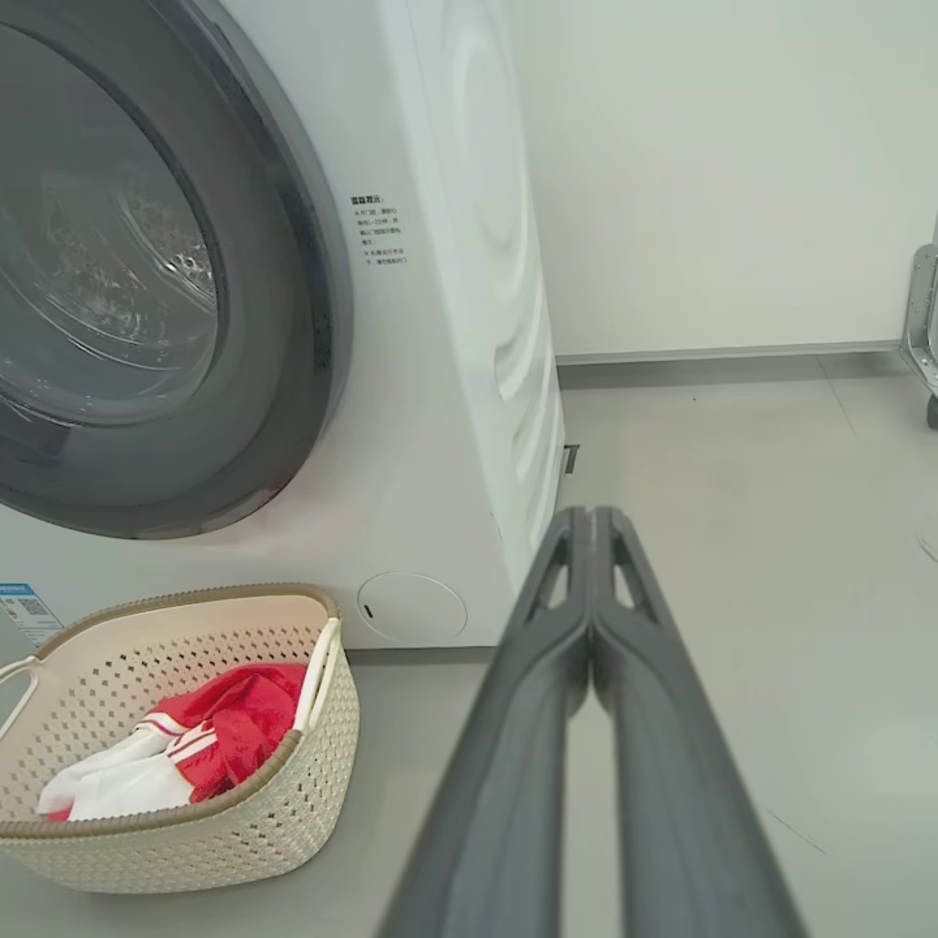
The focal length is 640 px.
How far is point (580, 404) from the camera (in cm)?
117.4
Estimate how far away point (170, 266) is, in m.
0.47
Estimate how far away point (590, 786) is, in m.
0.55
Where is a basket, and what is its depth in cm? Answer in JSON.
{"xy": [162, 839], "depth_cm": 46.1}
